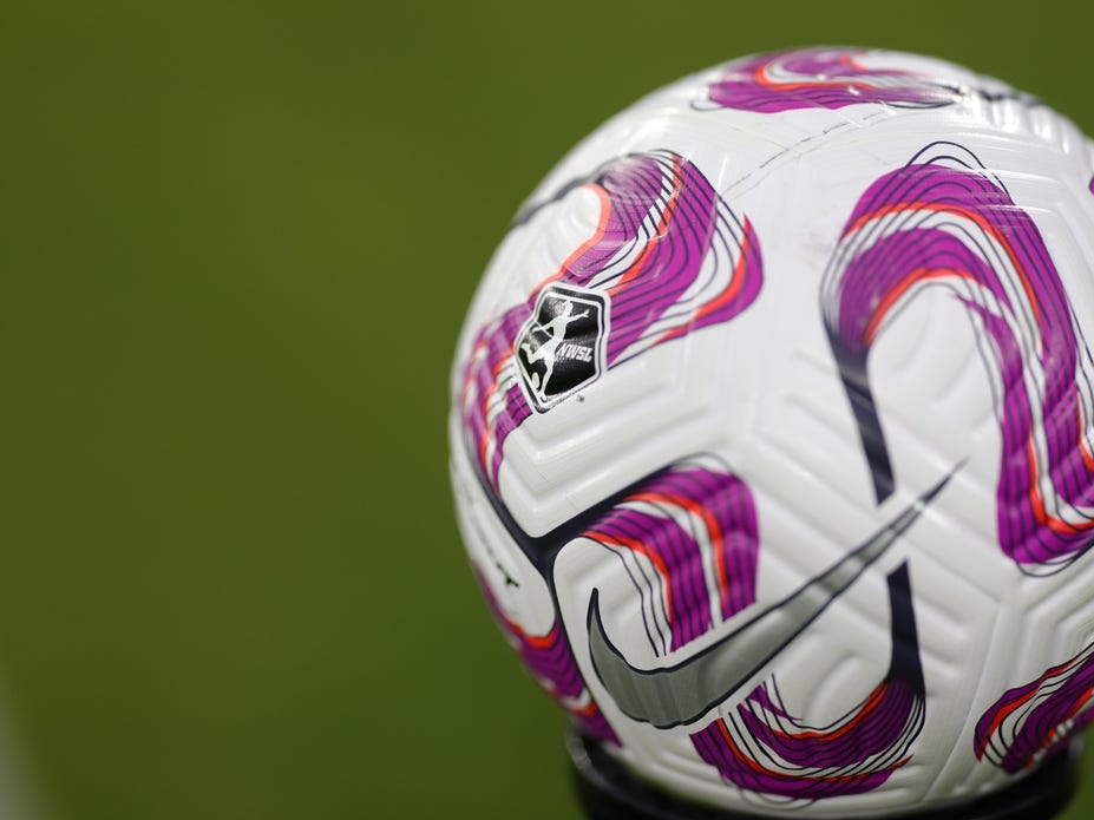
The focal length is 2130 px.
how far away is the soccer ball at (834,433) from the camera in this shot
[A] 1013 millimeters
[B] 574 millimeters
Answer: B
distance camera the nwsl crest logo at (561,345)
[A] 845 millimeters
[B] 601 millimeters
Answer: B
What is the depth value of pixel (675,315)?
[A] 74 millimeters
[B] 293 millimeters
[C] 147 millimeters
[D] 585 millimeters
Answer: D
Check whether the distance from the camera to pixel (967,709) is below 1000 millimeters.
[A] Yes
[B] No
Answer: A
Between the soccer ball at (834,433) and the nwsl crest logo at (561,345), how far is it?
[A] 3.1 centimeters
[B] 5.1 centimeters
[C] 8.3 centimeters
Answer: C
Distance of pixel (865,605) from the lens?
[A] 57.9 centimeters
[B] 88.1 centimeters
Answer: A
